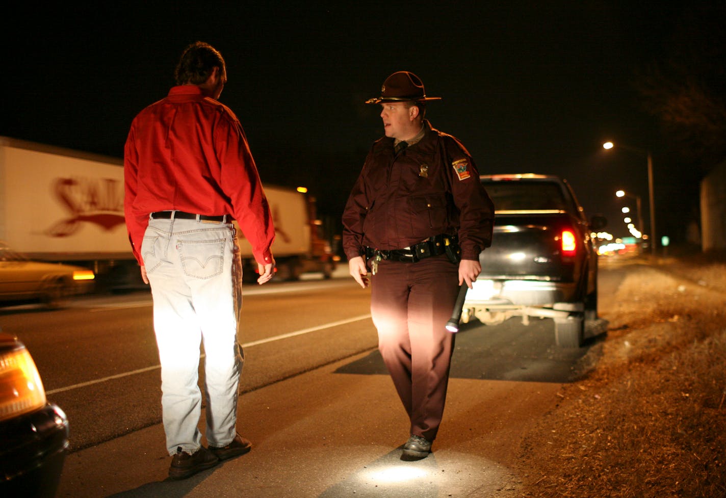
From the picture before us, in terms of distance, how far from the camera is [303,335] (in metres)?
9.00

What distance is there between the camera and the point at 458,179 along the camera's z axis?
3715mm

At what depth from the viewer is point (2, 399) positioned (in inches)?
84.5

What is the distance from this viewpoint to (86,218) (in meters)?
18.3

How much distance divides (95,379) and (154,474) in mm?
2917

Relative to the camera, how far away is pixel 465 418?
4652 mm

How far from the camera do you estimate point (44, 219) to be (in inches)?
667

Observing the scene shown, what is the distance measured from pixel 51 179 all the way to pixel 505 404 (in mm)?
15232

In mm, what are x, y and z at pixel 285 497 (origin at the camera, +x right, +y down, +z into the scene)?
(-365, 1175, 3207)

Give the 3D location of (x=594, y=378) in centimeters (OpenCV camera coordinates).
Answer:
(197, 110, 579)

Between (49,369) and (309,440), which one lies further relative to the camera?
(49,369)

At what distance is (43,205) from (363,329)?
10989mm

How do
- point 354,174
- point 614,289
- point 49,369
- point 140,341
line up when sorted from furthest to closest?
point 354,174
point 614,289
point 140,341
point 49,369

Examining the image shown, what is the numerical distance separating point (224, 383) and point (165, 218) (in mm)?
885

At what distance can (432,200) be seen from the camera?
3.75 m

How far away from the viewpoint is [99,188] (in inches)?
733

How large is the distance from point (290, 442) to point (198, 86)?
214 centimetres

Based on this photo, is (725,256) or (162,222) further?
(725,256)

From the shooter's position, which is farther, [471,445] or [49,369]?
[49,369]

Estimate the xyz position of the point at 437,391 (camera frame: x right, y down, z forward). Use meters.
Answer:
(0.41, 0.78, 3.72)

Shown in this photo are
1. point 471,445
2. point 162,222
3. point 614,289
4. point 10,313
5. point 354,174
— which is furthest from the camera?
point 354,174

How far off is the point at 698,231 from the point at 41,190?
57.0 metres

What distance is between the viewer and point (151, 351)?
307 inches
